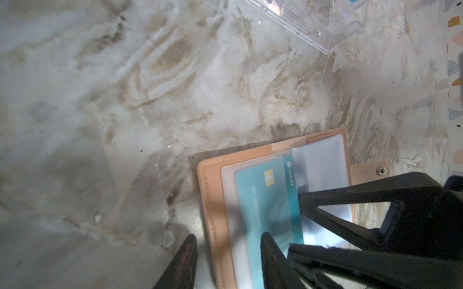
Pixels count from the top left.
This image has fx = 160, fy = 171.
### In this picture, the chip-bearing teal card seen at x=266, y=183 is left of the gripper or right?
Right

### Compute the distance along the gripper's forward axis from the finger tips to the chip-bearing teal card seen at x=266, y=183. (in meters) Round it.
~0.03m

### Figure out if the end effector must move up or down in its own image frame to point at the chip-bearing teal card seen at x=266, y=183.
Up

